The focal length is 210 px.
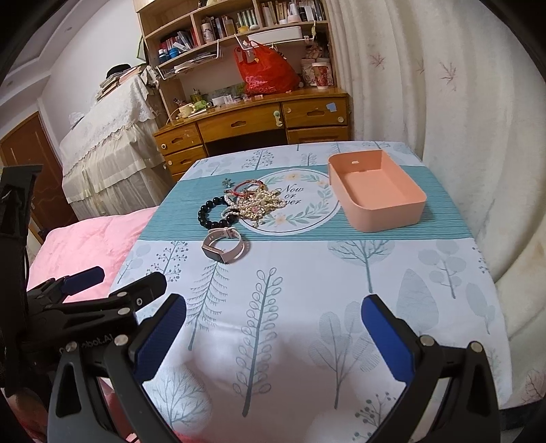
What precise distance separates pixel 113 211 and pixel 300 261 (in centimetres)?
183.4

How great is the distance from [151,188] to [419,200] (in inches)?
58.45

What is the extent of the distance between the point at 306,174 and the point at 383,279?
0.925 ft

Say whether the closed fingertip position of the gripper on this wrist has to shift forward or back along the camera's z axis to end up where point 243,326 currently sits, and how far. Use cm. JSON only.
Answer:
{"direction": "forward", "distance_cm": 9.9}

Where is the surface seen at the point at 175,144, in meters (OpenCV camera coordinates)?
(-0.614, -0.564, 1.118)

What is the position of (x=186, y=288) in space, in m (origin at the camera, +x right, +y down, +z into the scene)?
(-0.130, 0.080, 0.283)

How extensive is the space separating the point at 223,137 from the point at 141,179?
0.66 m

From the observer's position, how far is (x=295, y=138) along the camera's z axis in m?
1.04

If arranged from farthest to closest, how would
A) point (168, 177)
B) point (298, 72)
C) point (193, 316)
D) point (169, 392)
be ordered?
1. point (168, 177)
2. point (298, 72)
3. point (193, 316)
4. point (169, 392)

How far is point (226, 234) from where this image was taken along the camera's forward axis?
337 mm

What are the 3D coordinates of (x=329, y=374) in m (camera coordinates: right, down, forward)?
(0.056, 0.142, 0.171)

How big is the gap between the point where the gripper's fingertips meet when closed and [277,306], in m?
0.12

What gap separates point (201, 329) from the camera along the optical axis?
233 millimetres

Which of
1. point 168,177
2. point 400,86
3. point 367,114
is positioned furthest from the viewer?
point 168,177

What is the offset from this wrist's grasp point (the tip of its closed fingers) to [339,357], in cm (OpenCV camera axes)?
(6.7, 9.2, 5.2)

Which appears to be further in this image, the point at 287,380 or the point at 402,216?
the point at 402,216

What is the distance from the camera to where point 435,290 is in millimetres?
199

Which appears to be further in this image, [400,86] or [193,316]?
[400,86]

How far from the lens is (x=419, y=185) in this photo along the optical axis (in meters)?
0.34

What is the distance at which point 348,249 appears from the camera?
0.28 meters

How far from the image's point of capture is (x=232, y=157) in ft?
1.91

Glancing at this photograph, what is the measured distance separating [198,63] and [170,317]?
1.42 m

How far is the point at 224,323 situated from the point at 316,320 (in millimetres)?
111

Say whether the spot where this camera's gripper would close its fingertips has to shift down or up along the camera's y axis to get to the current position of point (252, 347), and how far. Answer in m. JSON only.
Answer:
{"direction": "down", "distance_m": 0.090}

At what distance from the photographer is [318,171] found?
17.03 inches

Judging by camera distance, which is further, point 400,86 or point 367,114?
point 367,114

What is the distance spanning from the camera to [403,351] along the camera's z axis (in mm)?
63
